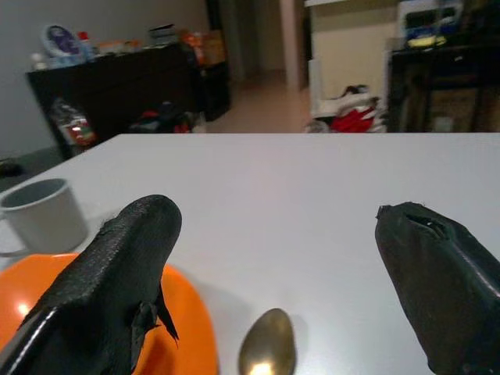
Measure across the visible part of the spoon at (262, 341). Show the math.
Actual size: about 3.9 cm
Edge pixels: (243, 341), (294, 341)
Size in the image = 294 - 243 = 51 px
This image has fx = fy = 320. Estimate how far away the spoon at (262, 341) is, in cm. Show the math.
Distance from the camera = focal length * actual size / size in the image = 320 * 3.9 / 51 = 24.5 cm
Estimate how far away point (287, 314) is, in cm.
28.1
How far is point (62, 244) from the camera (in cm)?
39.7
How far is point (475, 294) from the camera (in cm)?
6.1
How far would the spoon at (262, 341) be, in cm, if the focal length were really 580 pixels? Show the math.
Distance from the camera = focal length * actual size / size in the image = 580 * 3.9 / 51 = 44.4 cm
